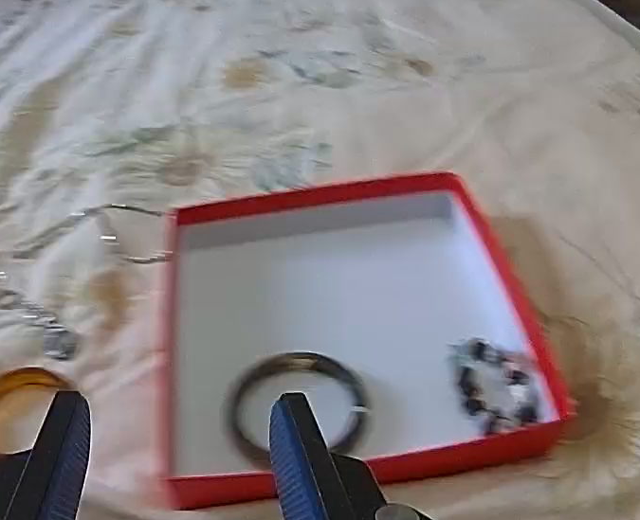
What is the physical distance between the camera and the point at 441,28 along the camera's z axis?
737mm

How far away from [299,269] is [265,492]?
174 mm

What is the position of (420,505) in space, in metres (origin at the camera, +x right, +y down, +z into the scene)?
(0.054, 0.119, 0.269)

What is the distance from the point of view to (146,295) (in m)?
0.405

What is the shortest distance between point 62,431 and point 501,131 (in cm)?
47.9

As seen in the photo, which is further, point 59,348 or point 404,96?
point 404,96

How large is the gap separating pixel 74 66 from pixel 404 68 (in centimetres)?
45.6

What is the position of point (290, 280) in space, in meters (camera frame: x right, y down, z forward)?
(-0.020, 0.014, 0.398)

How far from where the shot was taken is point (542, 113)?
51.7 centimetres

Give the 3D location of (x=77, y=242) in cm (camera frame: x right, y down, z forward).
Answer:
(-19.8, -1.5, 44.9)

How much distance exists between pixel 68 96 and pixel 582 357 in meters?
0.651

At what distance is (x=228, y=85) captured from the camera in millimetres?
647

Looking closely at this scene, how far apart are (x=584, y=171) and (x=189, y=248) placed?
32.5cm

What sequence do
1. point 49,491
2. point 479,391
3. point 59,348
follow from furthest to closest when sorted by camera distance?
point 59,348
point 479,391
point 49,491

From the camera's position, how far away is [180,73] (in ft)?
2.274

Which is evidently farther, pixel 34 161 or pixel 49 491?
pixel 34 161

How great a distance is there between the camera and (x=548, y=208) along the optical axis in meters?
0.425

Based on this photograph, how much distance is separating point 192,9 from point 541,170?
68.7 centimetres

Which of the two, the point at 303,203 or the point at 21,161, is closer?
the point at 303,203

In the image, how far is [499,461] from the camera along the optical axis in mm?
281

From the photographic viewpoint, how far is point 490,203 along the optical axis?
0.441m

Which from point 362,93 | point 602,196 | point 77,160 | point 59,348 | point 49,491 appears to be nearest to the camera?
point 49,491

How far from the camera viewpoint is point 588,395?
310 millimetres
